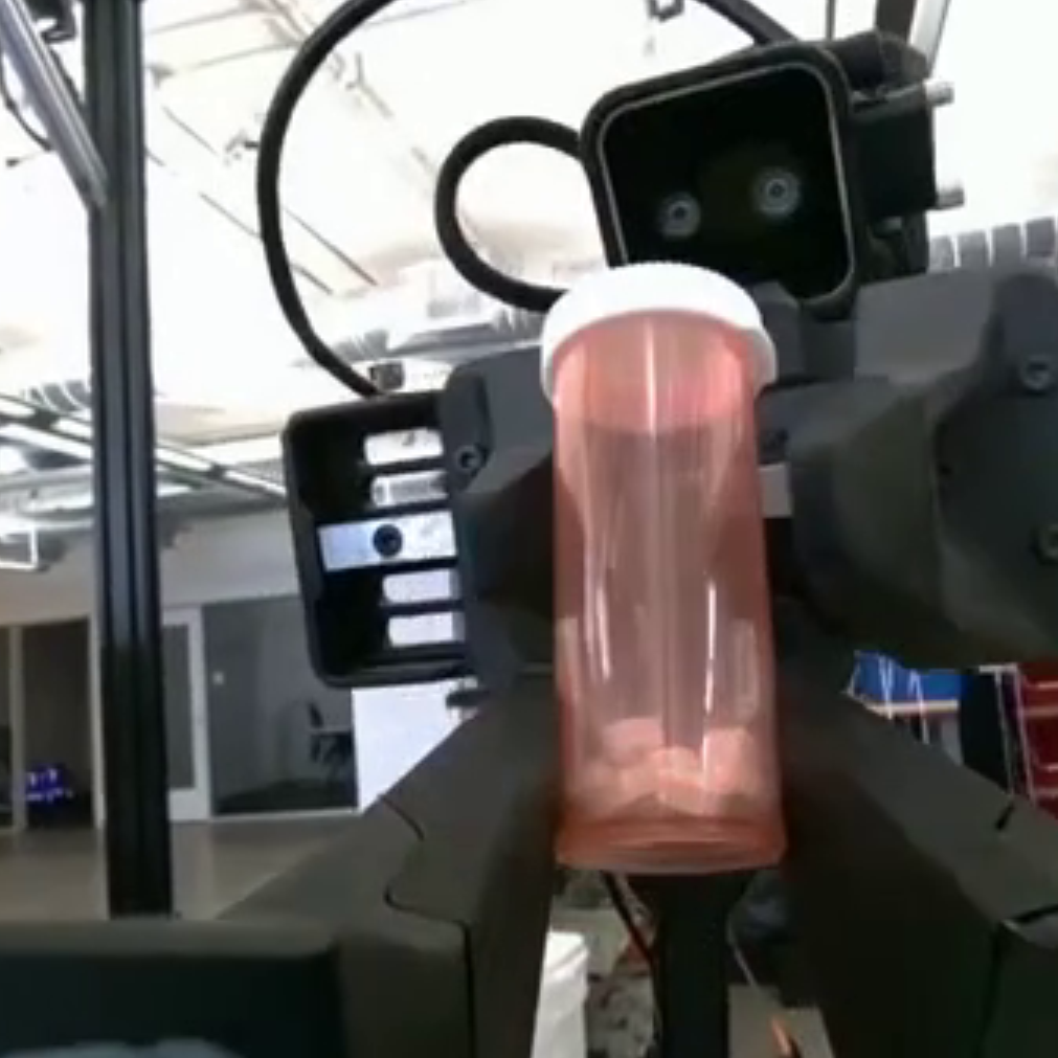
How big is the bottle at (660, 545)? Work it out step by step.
Actual span ≈ 6.2 cm
Edge pixels: (655, 264), (667, 873)
Span in pixels = √((667 − 655)² + (873 − 264)²) = 609 px
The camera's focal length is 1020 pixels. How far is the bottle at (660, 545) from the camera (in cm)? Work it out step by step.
Depth = focal length × actual span / span in pixels = 1020 × 6.2 / 609 = 10.4 cm
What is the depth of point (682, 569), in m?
0.102
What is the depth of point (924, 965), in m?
0.068
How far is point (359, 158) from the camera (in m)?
3.370
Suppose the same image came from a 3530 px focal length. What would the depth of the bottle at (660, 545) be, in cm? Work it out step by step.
Depth = focal length × actual span / span in pixels = 3530 × 6.2 / 609 = 35.9 cm
